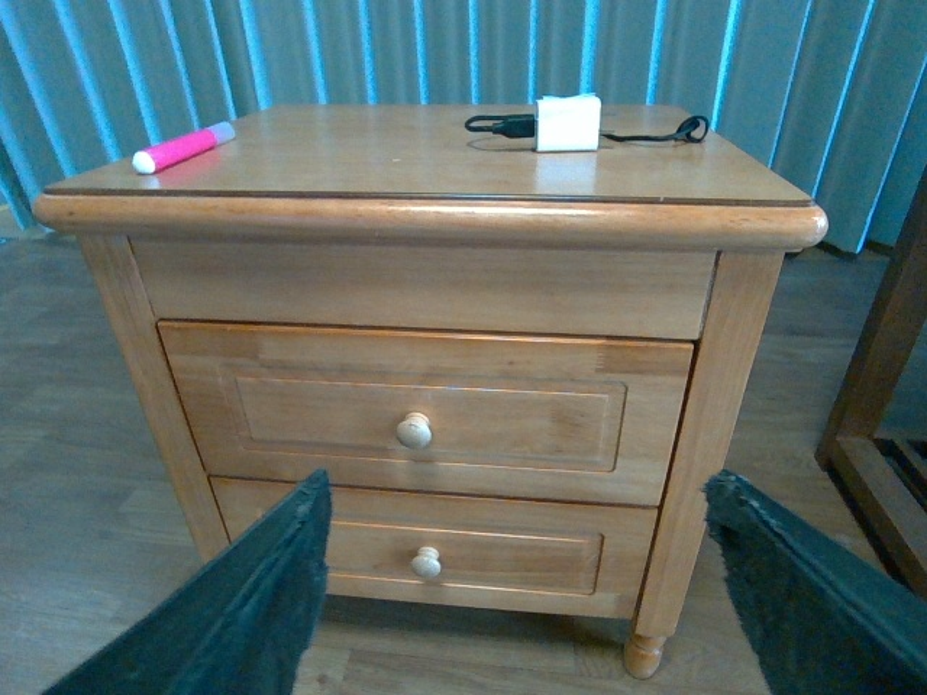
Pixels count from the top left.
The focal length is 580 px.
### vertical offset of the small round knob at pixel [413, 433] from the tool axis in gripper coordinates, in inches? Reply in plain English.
Move the gripper 7.7 in down.

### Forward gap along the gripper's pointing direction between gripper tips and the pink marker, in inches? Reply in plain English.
The pink marker: 15.0 in.

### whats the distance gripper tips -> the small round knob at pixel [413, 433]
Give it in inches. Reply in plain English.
It measures 13.1 in.

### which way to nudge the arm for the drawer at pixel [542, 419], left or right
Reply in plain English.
Easy: right.

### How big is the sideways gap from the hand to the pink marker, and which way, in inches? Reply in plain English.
Something like 8.9 in to the left.

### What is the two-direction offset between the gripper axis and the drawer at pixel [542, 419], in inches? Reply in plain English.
Shift 1.9 in to the right and 7.2 in down.

